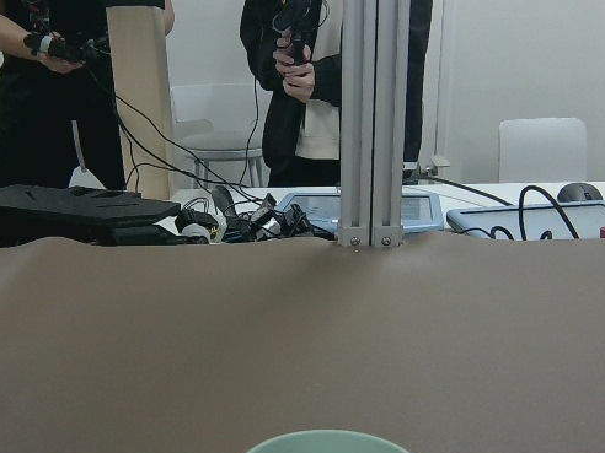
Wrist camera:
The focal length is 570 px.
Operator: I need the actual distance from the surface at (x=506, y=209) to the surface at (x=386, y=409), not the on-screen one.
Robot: 0.753 m
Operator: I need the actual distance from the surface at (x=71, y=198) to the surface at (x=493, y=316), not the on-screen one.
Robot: 0.534 m
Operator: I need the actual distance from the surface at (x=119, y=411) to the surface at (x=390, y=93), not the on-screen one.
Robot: 0.381 m
